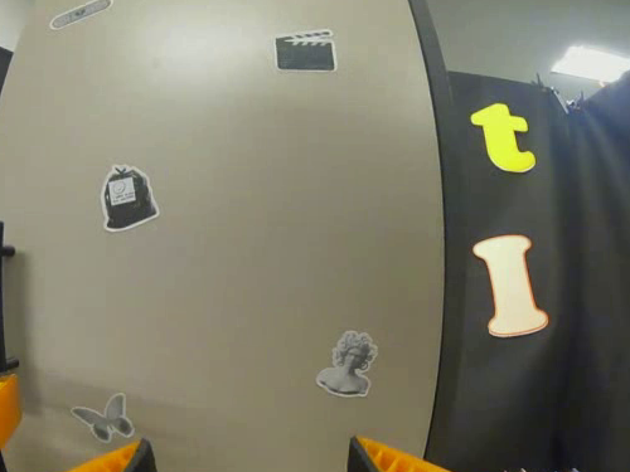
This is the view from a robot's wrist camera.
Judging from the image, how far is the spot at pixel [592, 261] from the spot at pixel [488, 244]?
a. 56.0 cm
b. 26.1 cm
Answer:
b. 26.1 cm
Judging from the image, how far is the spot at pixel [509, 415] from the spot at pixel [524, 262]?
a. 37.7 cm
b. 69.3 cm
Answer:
a. 37.7 cm
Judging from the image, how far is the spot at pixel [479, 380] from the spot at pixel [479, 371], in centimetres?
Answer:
2.1 cm
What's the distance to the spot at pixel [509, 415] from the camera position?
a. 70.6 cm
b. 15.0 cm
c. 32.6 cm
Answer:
a. 70.6 cm
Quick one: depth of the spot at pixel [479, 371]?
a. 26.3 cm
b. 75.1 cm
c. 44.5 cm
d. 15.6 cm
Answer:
b. 75.1 cm
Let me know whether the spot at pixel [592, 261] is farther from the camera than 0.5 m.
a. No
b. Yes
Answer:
b. Yes
